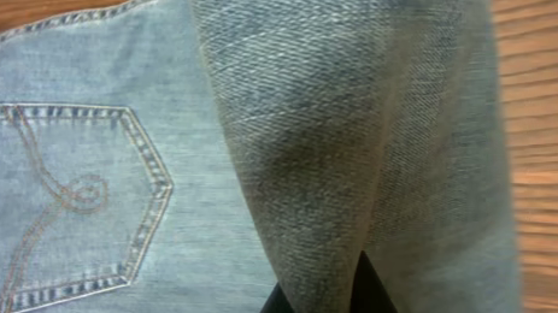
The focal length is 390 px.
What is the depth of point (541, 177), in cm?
21.2
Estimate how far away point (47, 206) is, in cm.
25.8
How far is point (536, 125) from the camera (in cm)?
21.5
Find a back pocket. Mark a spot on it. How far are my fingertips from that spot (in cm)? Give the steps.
Where the fingertips would meet: pixel (327, 271), depth ≈ 9.5 cm
Back pocket: pixel (64, 185), depth ≈ 25.7 cm
Forward = object depth - fingertip depth = 25.7 - 9.5 = 16.2 cm
Right of the fingertips ≈ -17.5 cm
Down from the fingertips ≈ 0.4 cm
Total distance = √(forward² + right² + down²) = √(16.2² + (-17.5)² + 0.4²) = 23.9 cm
